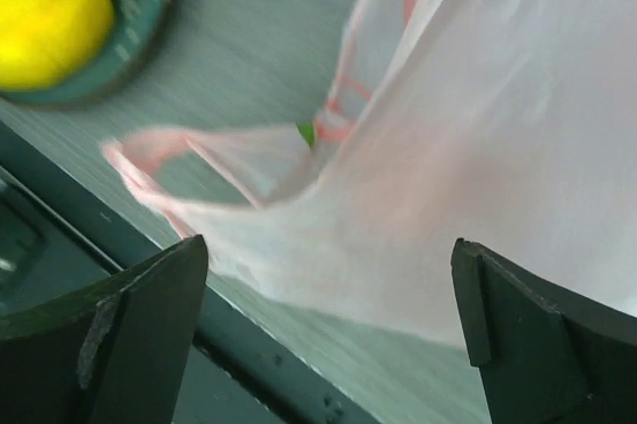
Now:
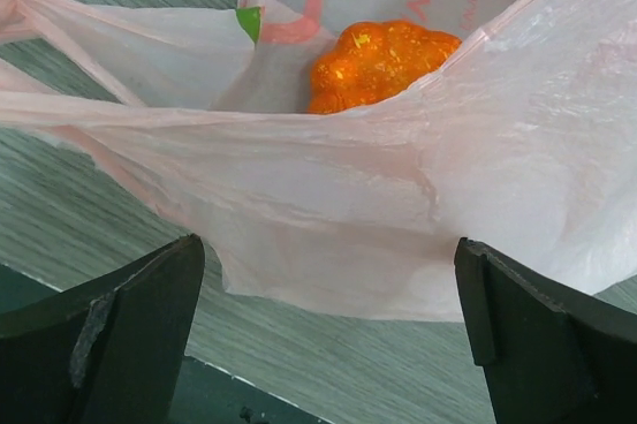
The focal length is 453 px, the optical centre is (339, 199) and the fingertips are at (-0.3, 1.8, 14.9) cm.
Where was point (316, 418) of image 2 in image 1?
[369, 414]
